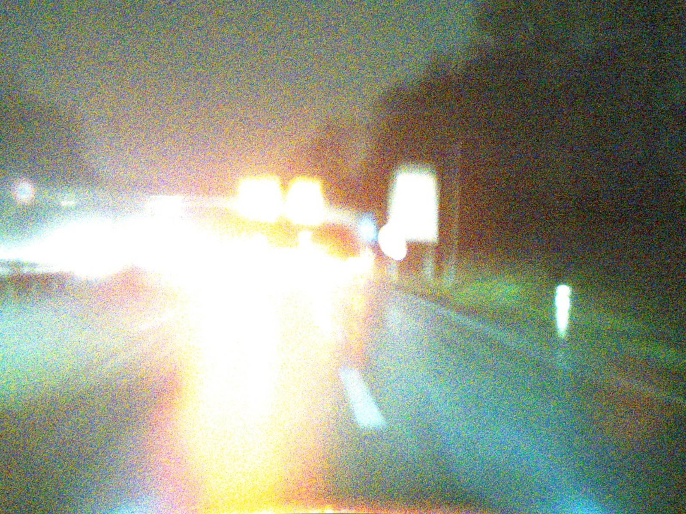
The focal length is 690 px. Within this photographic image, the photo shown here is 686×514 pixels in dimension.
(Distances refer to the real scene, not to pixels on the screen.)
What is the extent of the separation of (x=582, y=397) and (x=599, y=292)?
40.2 feet

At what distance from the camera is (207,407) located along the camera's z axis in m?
6.83

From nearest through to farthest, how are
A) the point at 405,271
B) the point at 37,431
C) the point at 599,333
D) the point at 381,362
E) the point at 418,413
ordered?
1. the point at 37,431
2. the point at 418,413
3. the point at 381,362
4. the point at 599,333
5. the point at 405,271

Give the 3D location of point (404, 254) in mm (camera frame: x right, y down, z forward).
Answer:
(3365, -113, 37537)

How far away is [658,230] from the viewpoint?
16.5 metres

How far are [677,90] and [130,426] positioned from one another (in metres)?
16.3

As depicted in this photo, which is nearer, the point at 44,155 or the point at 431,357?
the point at 431,357

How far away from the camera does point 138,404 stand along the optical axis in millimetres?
6957

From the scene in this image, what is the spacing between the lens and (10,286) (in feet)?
77.5

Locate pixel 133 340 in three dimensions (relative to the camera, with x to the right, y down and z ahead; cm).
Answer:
(-355, 135, 1173)

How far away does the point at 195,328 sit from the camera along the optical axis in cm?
1406

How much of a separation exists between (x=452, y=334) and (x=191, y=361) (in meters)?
5.49

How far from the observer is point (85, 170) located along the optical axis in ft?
80.1

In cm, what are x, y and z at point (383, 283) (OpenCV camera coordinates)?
(217, 137, 3766)

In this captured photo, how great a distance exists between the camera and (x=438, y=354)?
10.5m

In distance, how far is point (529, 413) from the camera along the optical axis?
6.70 metres

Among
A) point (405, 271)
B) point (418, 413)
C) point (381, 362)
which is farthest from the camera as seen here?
point (405, 271)

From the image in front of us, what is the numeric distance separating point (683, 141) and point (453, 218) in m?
22.7

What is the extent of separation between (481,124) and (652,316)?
13.2 m

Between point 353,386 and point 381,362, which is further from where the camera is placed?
point 381,362

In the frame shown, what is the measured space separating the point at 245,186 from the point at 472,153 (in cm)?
5320

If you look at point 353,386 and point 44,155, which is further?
point 44,155

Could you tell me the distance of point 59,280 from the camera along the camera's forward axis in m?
24.3
